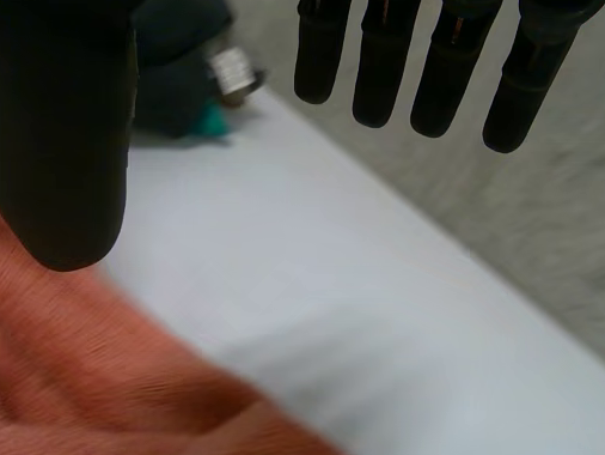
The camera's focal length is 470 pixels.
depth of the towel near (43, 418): 19.5cm
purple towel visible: nope
